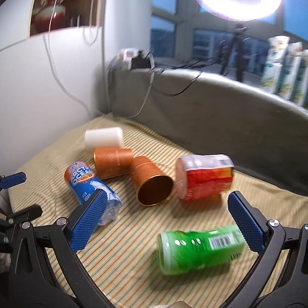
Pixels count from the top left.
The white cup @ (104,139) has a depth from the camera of 33.1 centimetres.
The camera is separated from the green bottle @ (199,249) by 14.3 centimetres.
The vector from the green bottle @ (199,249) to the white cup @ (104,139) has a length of 29.4 centimetres.
